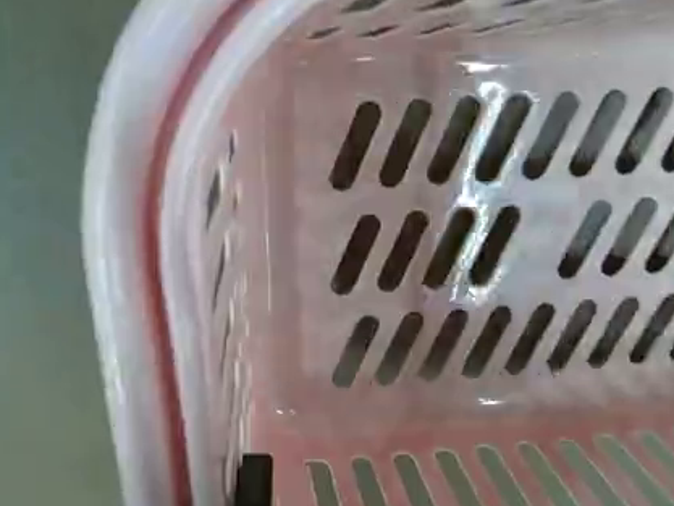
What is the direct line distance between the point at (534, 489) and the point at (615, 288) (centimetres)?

approximately 9.2 cm

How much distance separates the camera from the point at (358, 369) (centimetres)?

approximately 27.3 cm

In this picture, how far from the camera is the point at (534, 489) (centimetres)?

approximately 25.0 cm

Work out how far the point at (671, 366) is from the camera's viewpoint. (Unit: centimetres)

approximately 29.4 cm

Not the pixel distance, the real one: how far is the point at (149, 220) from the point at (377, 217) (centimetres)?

approximately 18.1 cm

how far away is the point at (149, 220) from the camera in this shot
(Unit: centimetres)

approximately 8.1 cm

